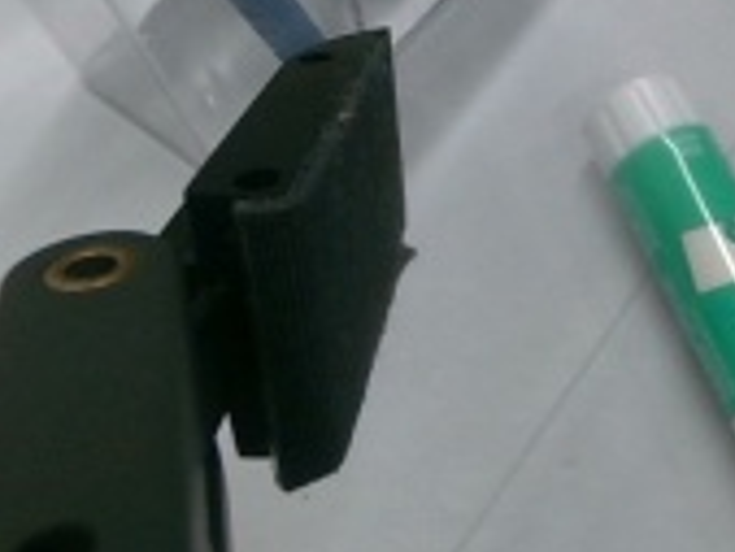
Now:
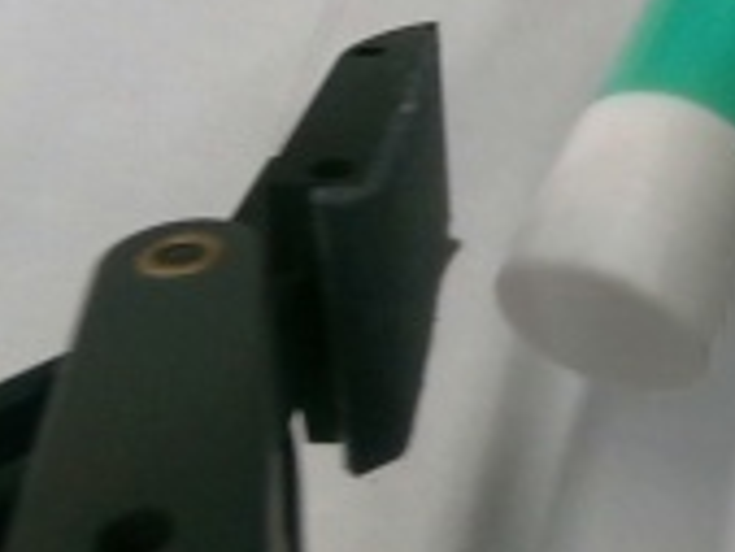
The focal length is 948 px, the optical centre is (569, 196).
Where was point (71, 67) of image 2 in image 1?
[631, 20]
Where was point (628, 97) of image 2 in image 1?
moved
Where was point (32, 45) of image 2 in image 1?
[607, 0]
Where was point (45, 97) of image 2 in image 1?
[611, 35]
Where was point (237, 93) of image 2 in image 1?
out of view
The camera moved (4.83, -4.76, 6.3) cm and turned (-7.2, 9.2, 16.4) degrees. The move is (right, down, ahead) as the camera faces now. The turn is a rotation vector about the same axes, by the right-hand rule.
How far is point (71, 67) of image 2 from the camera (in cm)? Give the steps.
Match in image 1: (631, 20)
Lens distortion: small
Corrected for the turn = (631, 20) rotated by (7.2, -9.2, -16.4) degrees = (408, -96)
Shift in x = 408 - 71 = 337 px
Pixels from centre = 408 - 569 = -161 px
Depth = (focal length * move right - pixels from centre * move ahead) / shift = (948 * 4.83 - (-161) * 6.3) / 337 = (4578.84 - (-1014.3)) / 337 = 5593.14 / 337 = 16.6 cm
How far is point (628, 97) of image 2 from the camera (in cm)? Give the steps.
Match in image 1: it moved, so can't triangulate
Depth ~ 11.0 cm
